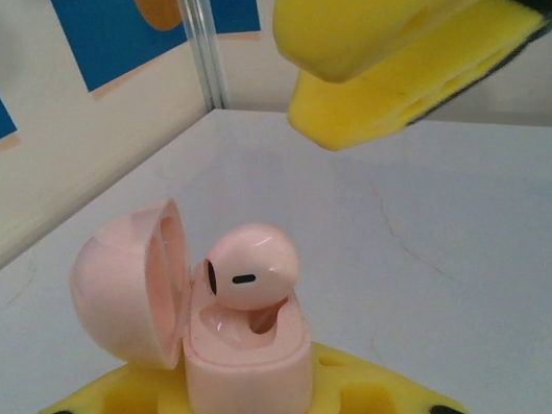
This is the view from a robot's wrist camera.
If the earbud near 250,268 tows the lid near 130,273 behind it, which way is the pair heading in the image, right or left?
right
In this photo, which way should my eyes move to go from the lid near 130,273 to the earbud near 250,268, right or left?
right
